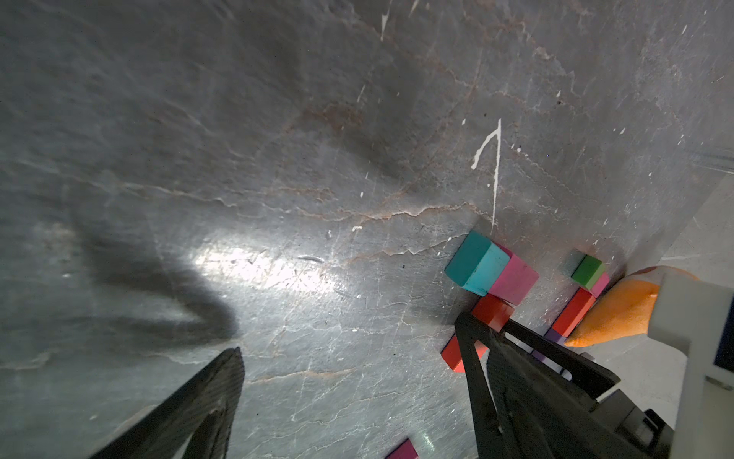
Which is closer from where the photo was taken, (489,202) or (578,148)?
(489,202)

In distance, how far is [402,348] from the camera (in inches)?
6.58

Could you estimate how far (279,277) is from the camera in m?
0.099

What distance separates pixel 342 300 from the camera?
0.398 ft

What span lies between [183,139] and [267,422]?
0.133 m

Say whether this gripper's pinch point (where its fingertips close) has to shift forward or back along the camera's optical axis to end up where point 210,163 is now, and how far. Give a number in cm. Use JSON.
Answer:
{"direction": "back", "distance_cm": 2.3}

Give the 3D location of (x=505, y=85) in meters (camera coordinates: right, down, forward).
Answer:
(0.063, -0.057, 0.116)

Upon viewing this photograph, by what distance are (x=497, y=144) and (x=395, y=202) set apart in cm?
6.3

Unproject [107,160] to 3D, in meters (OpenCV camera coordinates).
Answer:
(-0.062, -0.014, 0.062)

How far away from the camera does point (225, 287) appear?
3.54 inches

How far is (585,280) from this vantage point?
276mm

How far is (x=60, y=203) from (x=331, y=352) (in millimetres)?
113

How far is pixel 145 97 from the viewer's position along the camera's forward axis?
0.199 ft

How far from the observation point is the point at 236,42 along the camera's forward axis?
65mm

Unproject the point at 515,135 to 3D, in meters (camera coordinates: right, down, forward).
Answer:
(0.078, -0.041, 0.134)

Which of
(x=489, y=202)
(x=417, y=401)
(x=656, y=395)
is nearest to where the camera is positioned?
(x=489, y=202)

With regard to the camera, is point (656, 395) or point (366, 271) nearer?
point (366, 271)

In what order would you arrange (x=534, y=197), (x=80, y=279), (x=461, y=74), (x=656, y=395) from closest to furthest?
(x=80, y=279)
(x=461, y=74)
(x=534, y=197)
(x=656, y=395)

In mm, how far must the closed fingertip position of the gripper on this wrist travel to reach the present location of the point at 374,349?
60

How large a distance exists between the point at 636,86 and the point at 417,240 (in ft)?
0.635

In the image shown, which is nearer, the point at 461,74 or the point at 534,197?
the point at 461,74

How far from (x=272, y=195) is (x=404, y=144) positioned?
5.3 cm

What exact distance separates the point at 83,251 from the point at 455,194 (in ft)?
0.447

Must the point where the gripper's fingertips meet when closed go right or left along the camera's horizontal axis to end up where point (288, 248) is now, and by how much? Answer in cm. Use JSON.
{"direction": "left", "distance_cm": 2.9}

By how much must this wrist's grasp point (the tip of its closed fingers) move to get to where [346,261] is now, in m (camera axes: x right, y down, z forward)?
(-0.009, -0.033, 0.017)

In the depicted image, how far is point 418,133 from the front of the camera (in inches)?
4.07

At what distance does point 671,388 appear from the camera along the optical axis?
54.7cm
